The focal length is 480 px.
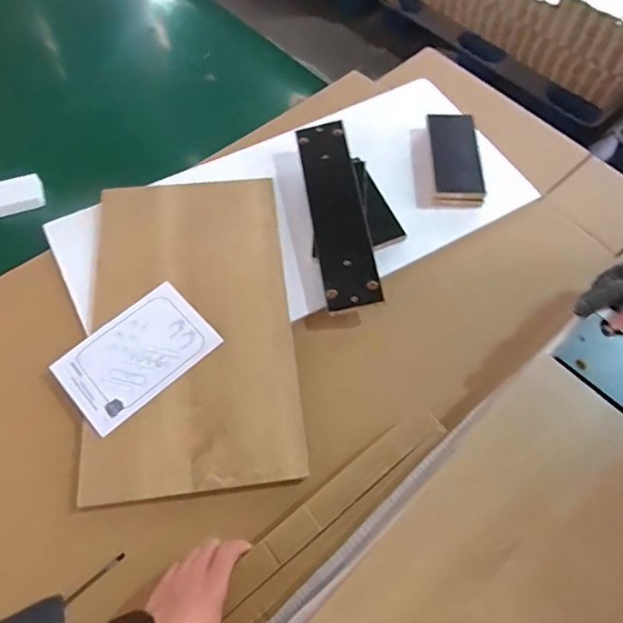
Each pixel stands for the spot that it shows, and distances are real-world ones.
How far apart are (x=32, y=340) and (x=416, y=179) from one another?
0.691 meters

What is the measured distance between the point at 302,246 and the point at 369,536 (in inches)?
17.70

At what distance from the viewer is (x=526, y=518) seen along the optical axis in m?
0.503

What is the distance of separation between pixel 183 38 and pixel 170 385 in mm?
1140

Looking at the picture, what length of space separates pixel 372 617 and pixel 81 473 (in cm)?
40.6

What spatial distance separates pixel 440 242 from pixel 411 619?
569 mm

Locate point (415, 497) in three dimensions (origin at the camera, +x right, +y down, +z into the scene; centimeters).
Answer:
(11.7, 20.9, 54.0)

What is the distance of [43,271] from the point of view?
77.4cm

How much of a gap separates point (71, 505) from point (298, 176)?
0.611 metres

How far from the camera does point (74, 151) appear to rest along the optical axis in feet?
4.496

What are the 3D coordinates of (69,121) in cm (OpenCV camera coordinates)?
(-67.0, -52.8, 132.9)

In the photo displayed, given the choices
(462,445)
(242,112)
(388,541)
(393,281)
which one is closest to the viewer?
(388,541)

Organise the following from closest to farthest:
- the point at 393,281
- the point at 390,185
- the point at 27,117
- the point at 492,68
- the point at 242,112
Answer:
the point at 393,281 < the point at 390,185 < the point at 27,117 < the point at 242,112 < the point at 492,68

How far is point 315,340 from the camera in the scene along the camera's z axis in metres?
0.750

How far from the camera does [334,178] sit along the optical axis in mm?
819

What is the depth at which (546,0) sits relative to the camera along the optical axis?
178.7cm

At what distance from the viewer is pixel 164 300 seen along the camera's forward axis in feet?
2.428

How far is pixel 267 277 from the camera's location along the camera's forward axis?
0.778 m

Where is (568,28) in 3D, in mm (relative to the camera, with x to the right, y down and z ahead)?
(958, -1054, 1787)

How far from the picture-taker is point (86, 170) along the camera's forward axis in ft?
4.629

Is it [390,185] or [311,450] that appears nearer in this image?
[311,450]

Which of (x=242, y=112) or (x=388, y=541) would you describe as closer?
(x=388, y=541)
